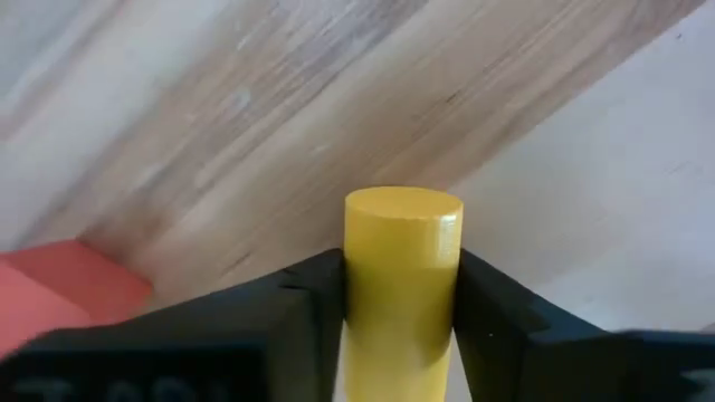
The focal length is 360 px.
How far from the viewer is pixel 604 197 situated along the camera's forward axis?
0.11m

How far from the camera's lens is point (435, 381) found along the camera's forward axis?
0.312 ft

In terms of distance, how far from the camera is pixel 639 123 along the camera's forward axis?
10.1 cm

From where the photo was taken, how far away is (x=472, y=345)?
0.271 feet

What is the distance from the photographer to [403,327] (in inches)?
3.47

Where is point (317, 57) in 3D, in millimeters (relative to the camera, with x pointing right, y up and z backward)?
(-12, 40, -99)

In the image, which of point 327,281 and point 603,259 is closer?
point 327,281

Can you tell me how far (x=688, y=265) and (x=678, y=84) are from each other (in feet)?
0.18

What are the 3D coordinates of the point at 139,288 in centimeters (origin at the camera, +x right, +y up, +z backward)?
(-7.3, -2.7, -11.7)

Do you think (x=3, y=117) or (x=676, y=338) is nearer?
(x=676, y=338)

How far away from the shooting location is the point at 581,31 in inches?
3.72

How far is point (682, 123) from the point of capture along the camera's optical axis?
10.0 centimetres

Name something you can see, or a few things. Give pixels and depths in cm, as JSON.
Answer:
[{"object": "yellow cylinder block", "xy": [400, 262], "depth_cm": 8.4}, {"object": "red block", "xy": [57, 284], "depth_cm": 9.9}]

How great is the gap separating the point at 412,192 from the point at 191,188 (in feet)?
0.22

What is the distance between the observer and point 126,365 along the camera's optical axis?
1.38 inches

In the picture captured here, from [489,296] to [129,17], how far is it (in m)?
0.12

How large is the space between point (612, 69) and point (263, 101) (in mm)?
96

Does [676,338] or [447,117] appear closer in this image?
[676,338]
